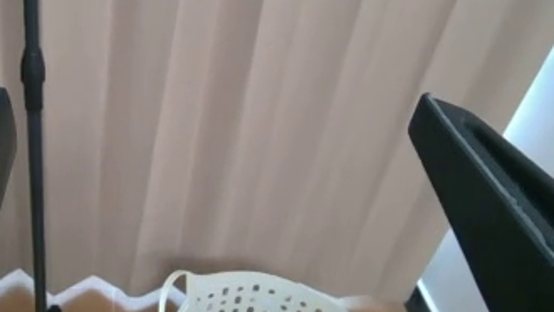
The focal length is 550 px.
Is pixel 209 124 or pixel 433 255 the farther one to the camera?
pixel 433 255

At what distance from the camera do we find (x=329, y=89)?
115.4 cm

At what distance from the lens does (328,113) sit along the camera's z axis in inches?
46.91

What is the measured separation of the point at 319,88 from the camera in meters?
1.149

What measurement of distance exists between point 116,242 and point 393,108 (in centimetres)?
72.1

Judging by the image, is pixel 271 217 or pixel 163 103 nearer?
pixel 163 103

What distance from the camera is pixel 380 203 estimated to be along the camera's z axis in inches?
55.78

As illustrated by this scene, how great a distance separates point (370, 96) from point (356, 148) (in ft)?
0.449

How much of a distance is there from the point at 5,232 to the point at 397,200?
0.967m

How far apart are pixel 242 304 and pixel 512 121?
2.383 feet

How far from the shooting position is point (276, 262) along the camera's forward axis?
146.9 centimetres

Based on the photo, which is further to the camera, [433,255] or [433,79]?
[433,255]

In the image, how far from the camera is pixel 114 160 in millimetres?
1178

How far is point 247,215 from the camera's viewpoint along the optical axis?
1331mm

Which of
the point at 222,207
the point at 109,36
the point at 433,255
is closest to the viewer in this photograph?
the point at 109,36

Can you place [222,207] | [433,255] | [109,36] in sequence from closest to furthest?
1. [109,36]
2. [222,207]
3. [433,255]

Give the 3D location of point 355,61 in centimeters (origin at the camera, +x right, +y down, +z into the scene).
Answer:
(15.1, -19.0, 112.7)

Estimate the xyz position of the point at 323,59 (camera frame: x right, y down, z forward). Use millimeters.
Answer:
(88, -191, 1107)

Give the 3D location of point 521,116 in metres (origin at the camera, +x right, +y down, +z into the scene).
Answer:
(0.524, -0.087, 1.296)

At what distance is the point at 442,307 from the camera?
151.0 cm

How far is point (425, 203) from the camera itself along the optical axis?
1444mm

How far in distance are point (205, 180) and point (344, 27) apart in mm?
452

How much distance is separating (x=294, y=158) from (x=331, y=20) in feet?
1.088
